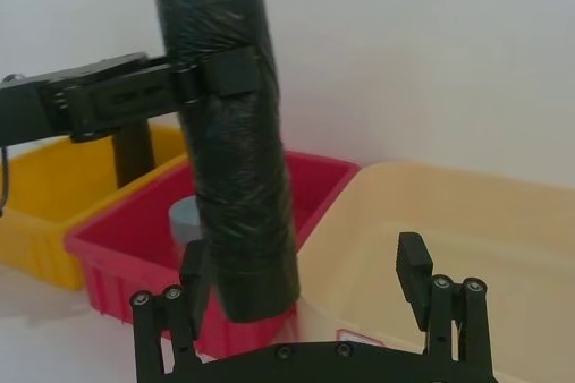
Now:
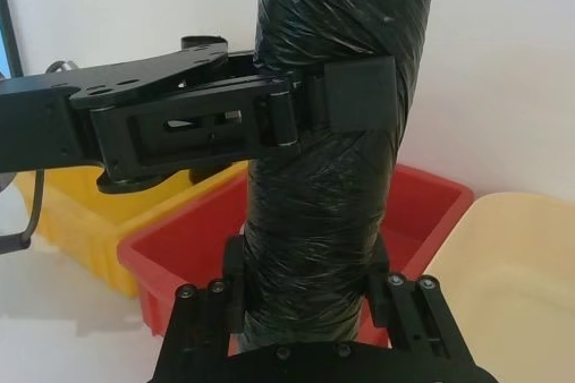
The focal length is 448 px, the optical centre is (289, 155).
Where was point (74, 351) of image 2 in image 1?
[28, 339]
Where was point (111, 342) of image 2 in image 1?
[63, 326]
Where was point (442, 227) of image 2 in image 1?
[334, 193]
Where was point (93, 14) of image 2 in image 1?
[1, 46]
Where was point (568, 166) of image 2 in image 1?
[423, 136]
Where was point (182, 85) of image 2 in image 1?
[127, 74]
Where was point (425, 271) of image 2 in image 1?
[320, 222]
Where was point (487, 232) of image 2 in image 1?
[371, 196]
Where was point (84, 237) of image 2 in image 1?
[26, 240]
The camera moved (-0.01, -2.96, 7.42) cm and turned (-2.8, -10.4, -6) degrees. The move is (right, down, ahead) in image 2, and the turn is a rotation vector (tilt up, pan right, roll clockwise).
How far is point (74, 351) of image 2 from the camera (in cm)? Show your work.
Same point in image 1: (28, 339)
Lens distortion: small
With the camera's turn undone = (28, 339) rotated by (2.8, 10.4, 6) degrees = (116, 278)
Parallax in y = 278 - 351 = -73 px
Pixels from centre = 278 - 155 = 123 px
Depth = (focal length * move down - pixels from centre * move ahead) / parallax = (448 * (-2.96) - 123 * 7.42) / (-73) = (-1326.08 - 912.66) / (-73) = -2238.74 / (-73) = 30.7 cm
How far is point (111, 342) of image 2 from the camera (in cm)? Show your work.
Same point in image 1: (63, 326)
Lens distortion: small
With the camera's turn undone = (63, 326) rotated by (2.8, 10.4, 6) degrees = (146, 272)
Parallax in y = 272 - 342 = -70 px
Pixels from centre = 272 - 155 = 117 px
Depth = (focal length * move down - pixels from centre * move ahead) / parallax = (448 * (-2.96) - 117 * 7.42) / (-70) = (-1326.08 - 868.14) / (-70) = -2194.22 / (-70) = 31.3 cm
